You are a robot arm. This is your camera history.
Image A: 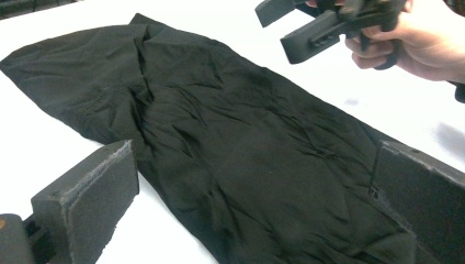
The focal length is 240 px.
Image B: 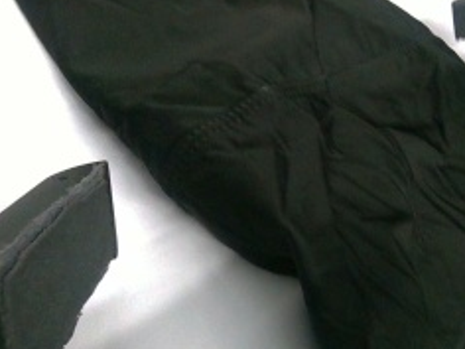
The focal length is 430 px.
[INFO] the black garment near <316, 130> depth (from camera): 14 cm
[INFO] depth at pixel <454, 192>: 17 cm
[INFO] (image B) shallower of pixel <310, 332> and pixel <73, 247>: pixel <73, 247>
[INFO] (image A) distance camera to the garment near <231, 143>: 20 cm
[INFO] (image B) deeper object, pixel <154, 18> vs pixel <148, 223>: pixel <154, 18>
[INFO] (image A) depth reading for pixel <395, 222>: 19 cm
